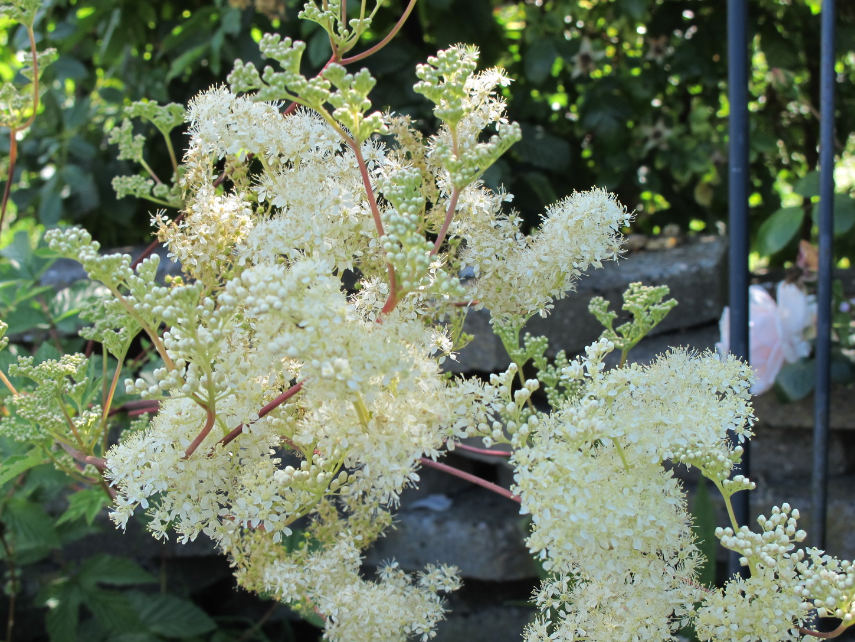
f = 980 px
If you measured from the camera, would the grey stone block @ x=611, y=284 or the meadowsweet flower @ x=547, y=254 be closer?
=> Going with the meadowsweet flower.
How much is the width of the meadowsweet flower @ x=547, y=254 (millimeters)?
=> I'd estimate 27 millimeters.
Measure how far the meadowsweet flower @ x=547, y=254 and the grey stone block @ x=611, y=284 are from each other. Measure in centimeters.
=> Around 28.7 centimeters, point to point.
